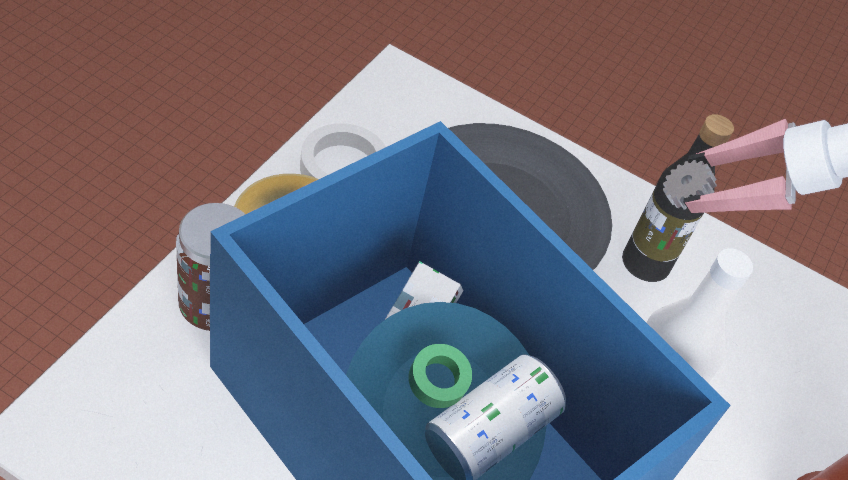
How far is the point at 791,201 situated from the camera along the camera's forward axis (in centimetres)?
95.9

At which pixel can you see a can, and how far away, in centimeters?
(495, 418), 93.6 centimeters

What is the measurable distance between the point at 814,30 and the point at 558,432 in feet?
7.878

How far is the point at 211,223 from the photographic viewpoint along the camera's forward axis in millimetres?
1020

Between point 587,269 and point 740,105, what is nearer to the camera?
point 587,269

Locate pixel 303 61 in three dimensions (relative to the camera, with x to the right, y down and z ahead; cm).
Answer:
(-30.6, -45.3, 266.6)

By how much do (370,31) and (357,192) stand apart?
1859 mm

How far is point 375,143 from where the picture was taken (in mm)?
1264

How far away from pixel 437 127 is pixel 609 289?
0.764 ft

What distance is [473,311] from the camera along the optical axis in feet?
3.338

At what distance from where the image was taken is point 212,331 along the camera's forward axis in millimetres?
1010

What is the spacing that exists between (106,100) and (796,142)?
1884 mm

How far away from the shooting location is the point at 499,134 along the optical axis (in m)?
1.321

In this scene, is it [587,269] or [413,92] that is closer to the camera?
[587,269]

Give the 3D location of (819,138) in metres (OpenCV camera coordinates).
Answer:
(0.354, -0.091, 0.941)

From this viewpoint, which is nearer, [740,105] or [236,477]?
[236,477]

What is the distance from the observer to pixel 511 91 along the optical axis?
2.721 m

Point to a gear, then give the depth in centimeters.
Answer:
[689, 182], 104.7 centimeters

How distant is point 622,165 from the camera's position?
2.616 metres
